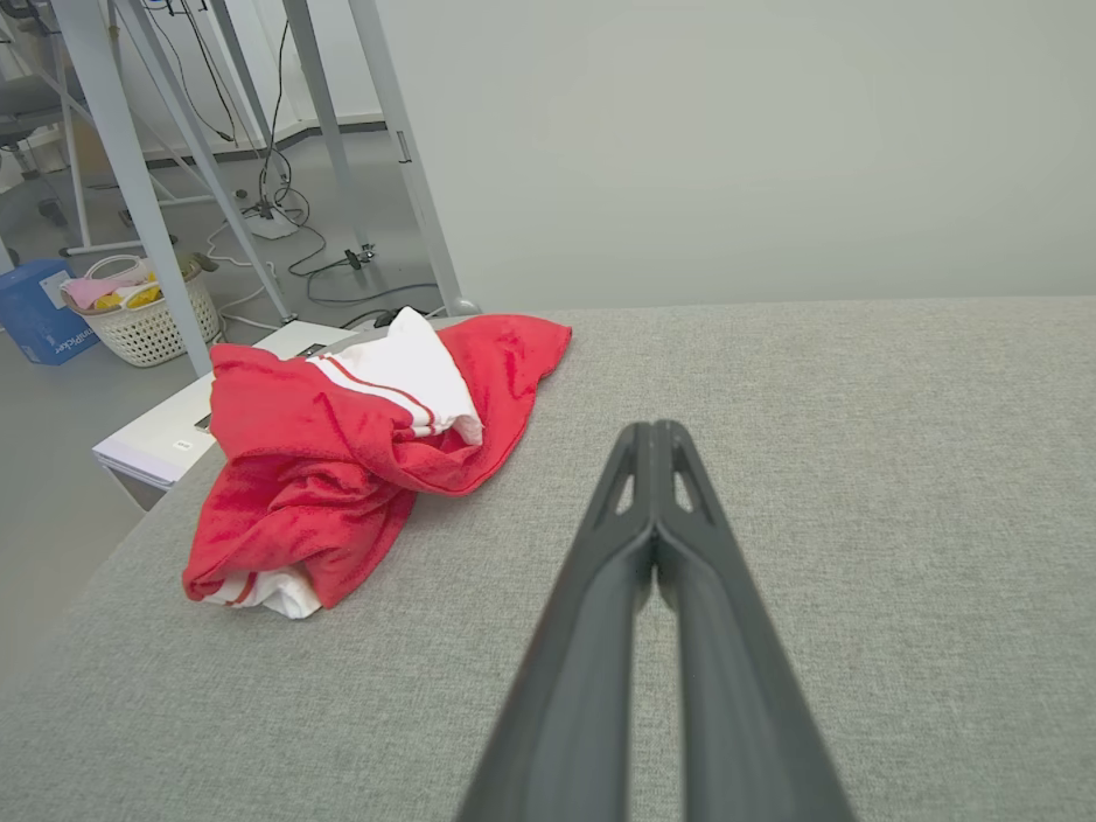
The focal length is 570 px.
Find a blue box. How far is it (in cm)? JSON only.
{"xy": [48, 328], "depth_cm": 115.7}
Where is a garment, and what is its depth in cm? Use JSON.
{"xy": [379, 422], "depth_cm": 25.3}
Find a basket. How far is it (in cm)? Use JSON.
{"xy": [135, 331], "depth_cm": 109.6}
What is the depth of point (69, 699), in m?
0.238
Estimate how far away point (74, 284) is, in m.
1.142
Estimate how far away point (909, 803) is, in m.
0.181
